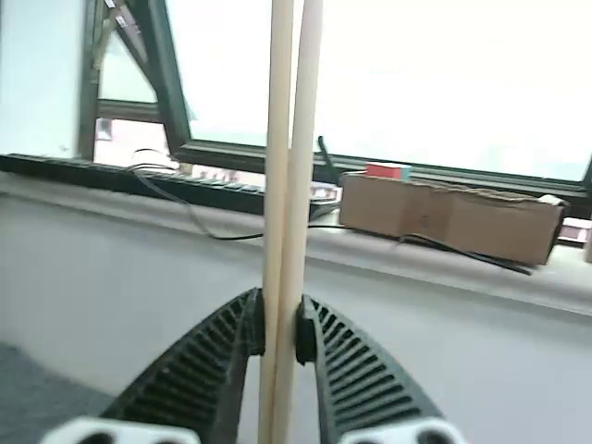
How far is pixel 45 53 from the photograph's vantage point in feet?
1.989

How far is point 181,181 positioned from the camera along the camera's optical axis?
43.3 cm

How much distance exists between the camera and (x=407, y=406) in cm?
8.3

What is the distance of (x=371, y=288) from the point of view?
15.93 inches

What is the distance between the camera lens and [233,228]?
410 millimetres

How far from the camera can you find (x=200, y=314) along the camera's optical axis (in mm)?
483

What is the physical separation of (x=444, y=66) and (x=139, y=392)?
68.1 cm

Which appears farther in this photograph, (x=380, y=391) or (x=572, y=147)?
(x=572, y=147)

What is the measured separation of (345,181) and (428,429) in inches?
12.19

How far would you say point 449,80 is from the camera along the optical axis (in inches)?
25.96

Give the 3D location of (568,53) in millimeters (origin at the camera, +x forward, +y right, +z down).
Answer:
(590, 370, -240)

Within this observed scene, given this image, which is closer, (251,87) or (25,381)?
(25,381)

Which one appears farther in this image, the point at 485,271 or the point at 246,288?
the point at 246,288

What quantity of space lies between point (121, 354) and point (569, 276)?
50.3cm

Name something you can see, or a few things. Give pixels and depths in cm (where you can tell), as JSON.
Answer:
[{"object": "window sill", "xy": [129, 201]}, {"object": "cardboard box", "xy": [443, 216], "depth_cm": 34.1}]

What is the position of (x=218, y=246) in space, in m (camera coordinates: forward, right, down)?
(0.461, -0.098, 0.027)

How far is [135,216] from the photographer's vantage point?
46.7 cm

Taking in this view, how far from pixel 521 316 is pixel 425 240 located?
0.106m
